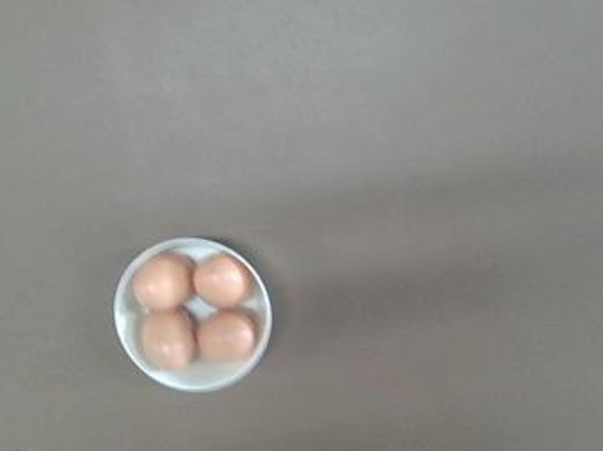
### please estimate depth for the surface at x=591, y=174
54.2 cm.

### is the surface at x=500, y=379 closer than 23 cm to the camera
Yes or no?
No.

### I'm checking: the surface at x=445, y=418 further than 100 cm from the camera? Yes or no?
No.

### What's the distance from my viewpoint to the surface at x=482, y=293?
55.8 cm.

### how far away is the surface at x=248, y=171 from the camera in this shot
54.6 cm.

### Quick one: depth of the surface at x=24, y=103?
54.0 cm.

